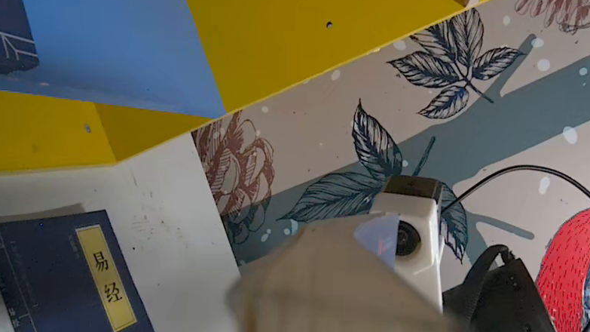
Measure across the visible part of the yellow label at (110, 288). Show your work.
Physical size ≈ 9.1 cm
Edges: (88, 227), (125, 327)
Apparent size = √((125 - 88)² + (327 - 227)²) = 107 px
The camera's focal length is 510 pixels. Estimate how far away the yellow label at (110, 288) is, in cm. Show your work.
Distance = focal length · physical size / apparent size = 510 · 9.1 / 107 = 43.4 cm
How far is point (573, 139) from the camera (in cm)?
75.1
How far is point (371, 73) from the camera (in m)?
0.802
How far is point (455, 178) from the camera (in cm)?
79.3
